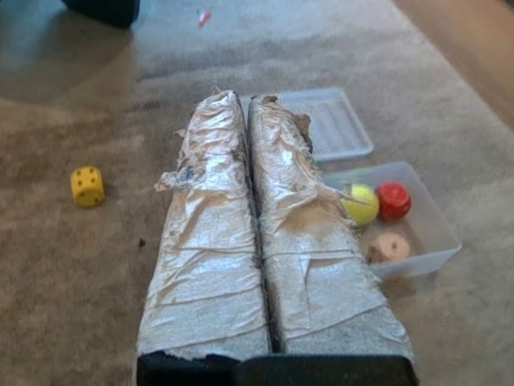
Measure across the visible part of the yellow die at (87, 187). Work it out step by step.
Actual span: about 7.0 cm
Opposite edges: (84, 166), (90, 207)
Span in pixels = sqrt((90 - 84)^2 + (207 - 166)^2) = 41 px
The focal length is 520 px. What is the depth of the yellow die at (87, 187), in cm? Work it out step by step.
Distance from the camera = focal length * actual span / span in pixels = 520 * 7.0 / 41 = 88.8 cm
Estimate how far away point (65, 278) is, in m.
0.80
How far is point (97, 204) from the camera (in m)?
0.89
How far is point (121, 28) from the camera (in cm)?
124.9
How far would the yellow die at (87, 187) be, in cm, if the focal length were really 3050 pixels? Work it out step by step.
Distance from the camera = focal length * actual span / span in pixels = 3050 * 7.0 / 41 = 520.7 cm
